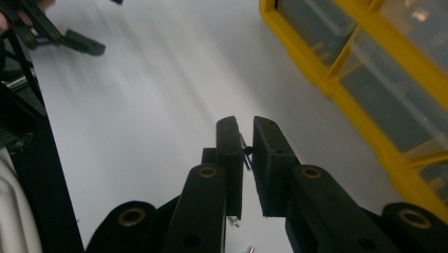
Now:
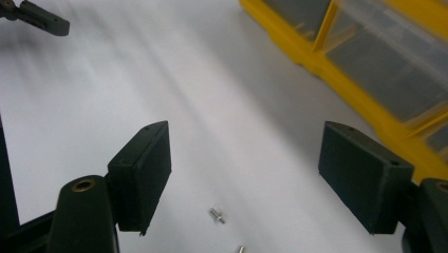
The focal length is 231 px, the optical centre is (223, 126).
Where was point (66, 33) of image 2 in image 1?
[101, 53]
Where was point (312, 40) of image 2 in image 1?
[328, 64]
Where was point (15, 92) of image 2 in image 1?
[59, 99]
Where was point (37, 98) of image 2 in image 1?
[78, 106]
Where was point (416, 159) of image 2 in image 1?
[408, 187]
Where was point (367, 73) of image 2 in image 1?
[374, 106]
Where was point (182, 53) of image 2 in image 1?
[204, 66]
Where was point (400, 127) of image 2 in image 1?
[399, 156]
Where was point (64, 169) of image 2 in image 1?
[106, 172]
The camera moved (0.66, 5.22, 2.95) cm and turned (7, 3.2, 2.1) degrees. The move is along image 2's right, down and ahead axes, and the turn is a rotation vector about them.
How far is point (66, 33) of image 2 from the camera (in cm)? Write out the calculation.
Match in image 1: (101, 53)
Lens distortion: small
Corrected for the turn = (101, 53) rotated by (-7, -3.2, -2.1) degrees = (86, 86)
Parallax in y = 86 - 33 = 53 px
Pixels from centre = 86 - 126 = -40 px
Depth = (focal length · move down - pixels from centre · move ahead) / parallax = (231 · 5.22 - (-40) · 2.95) / 53 = (1205.82 - (-118)) / 53 = 1323.82 / 53 = 25.0 cm
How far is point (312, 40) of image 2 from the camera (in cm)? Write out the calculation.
Match in image 1: (328, 64)
Lens distortion: small
Corrected for the turn = (328, 64) rotated by (-7, -3.2, -2.1) degrees = (309, 91)
Parallax in y = 91 - 40 = 51 px
Pixels from centre = 91 - 126 = -35 px
Depth = (focal length · move down - pixels from centre · move ahead) / parallax = (231 · 5.22 - (-35) · 2.95) / 51 = (1205.82 - (-103.25)) / 51 = 1309.07 / 51 = 25.7 cm
